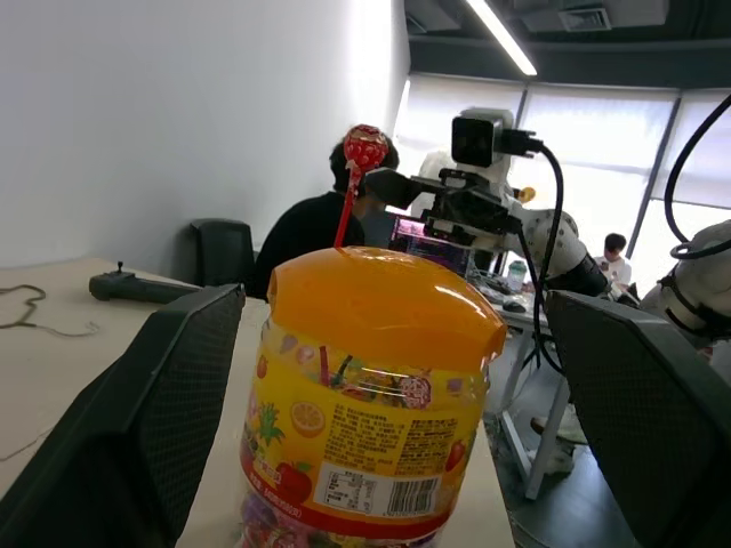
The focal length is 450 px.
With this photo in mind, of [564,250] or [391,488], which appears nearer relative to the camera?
[391,488]

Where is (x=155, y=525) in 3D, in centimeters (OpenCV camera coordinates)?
(-3.0, 3.6, 6.5)

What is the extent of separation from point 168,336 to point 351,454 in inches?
5.15

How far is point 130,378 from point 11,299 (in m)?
0.774

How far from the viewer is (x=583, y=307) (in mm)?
88

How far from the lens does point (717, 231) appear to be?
14.63 inches

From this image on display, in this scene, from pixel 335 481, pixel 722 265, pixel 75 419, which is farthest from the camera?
pixel 722 265

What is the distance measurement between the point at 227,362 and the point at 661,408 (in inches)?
2.98

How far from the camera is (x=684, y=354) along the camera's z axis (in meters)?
0.067

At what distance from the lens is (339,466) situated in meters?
0.182

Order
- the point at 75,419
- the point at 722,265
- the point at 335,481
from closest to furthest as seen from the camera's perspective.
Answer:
the point at 75,419, the point at 335,481, the point at 722,265

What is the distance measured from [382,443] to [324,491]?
0.032 metres

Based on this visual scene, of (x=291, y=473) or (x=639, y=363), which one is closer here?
(x=639, y=363)

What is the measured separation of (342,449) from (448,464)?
0.159ft

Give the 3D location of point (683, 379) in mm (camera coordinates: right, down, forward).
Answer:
(45, 15, 62)

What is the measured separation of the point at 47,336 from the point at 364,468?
0.563 meters

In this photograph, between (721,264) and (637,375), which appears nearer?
(637,375)

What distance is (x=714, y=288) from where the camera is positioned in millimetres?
366

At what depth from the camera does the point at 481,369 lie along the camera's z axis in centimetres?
19.6

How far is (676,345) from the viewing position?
0.225 ft

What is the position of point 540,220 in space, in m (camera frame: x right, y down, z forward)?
(0.170, -0.054, 0.434)

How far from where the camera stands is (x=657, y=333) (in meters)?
0.070

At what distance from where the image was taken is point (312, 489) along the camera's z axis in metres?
0.186
